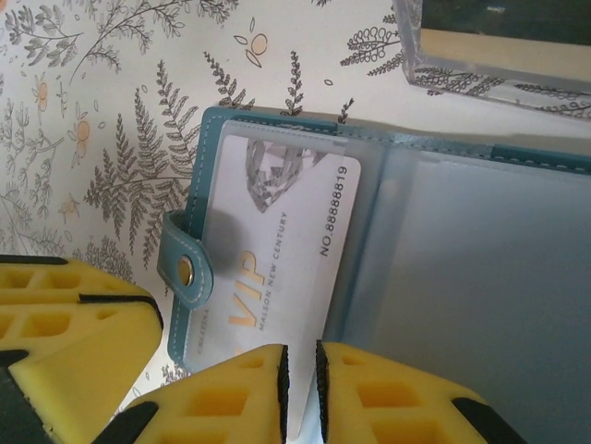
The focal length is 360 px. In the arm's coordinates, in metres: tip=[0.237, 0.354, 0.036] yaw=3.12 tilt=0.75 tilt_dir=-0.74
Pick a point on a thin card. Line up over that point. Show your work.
Thin card: pixel (282, 199)
Where the gripper would land: (323, 348)
Gap right in the picture ≈ -0.013 m
Gap up in the picture ≈ 0.043 m
Picture right, in the arm's axes = (cos(yaw), sin(yaw)) = (cos(3.12), sin(3.12)) = (-1.000, 0.022)
Picture up, in the arm's axes = (-sin(yaw), cos(yaw)) = (-0.022, -1.000)
Move = gap right × picture right + gap up × picture up = -0.013 × (-1.000, 0.022) + 0.043 × (-0.022, -1.000) = (0.012, -0.043) m
Target = tip + move = (0.237, 0.354) + (0.012, -0.043) = (0.249, 0.311) m
Distance to move = √(0.012² + (-0.043)²) = 0.045 m
Lined up already (within 0.02 m)? 0.045 ≥ 0.02, so no
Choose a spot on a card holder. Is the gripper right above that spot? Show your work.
Card holder: pixel (413, 176)
Where the gripper would land: (323, 348)
Gap right in the picture ≈ 0.026 m
Gap up in the picture ≈ 0.046 m
Picture right, in the arm's axes = (cos(yaw), sin(yaw)) = (cos(3.12), sin(3.12)) = (-1.000, 0.022)
Picture up, in the arm's axes = (-sin(yaw), cos(yaw)) = (-0.022, -1.000)
Move = gap right × picture right + gap up × picture up = 0.026 × (-1.000, 0.022) + 0.046 × (-0.022, -1.000) = (-0.027, -0.045) m
Target = tip + move = (0.237, 0.354) + (-0.027, -0.045) = (0.210, 0.309) m
Distance to move = √((-0.027)² + (-0.045)²) = 0.052 m
Lined up (within 0.02 m)? 0.052 ≥ 0.02, so no
